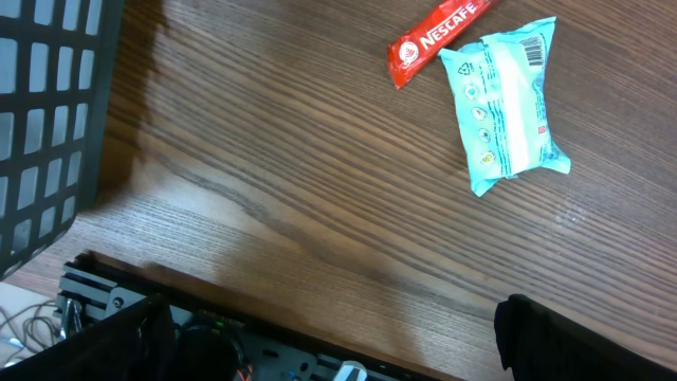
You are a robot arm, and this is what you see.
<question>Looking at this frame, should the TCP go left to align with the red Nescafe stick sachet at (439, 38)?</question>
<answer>no</answer>
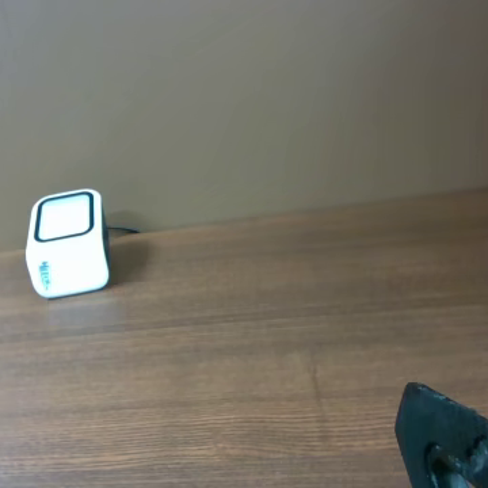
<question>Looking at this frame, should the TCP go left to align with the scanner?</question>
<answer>yes</answer>
